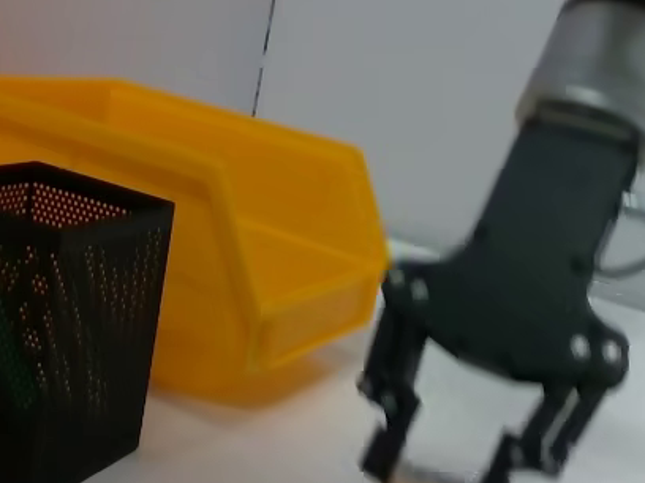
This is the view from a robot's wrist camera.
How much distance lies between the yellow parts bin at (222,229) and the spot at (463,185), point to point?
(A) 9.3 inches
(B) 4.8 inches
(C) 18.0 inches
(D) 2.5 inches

C

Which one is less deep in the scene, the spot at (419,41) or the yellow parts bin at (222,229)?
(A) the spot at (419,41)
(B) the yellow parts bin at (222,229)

B

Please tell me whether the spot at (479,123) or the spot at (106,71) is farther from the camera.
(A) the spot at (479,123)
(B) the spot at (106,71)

A

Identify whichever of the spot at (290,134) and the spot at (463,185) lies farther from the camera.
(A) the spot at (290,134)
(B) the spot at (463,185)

B

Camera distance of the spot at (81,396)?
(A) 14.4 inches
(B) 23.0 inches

A

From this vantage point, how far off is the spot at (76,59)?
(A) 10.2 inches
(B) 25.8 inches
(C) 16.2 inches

B

